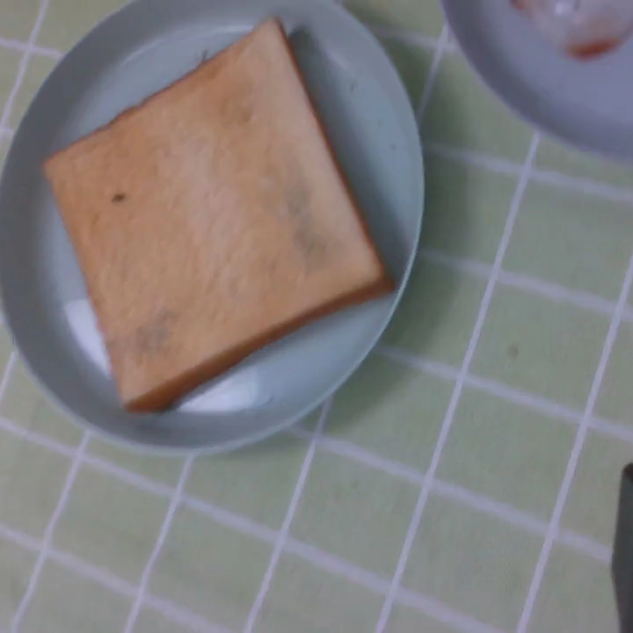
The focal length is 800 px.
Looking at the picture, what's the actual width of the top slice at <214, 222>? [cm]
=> Around 11.5cm, I'd say.
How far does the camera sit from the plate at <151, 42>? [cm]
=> Looks like 35.0cm.
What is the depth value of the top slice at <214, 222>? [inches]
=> 12.4in or so.
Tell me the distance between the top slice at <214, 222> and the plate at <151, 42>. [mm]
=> Approximately 96mm.
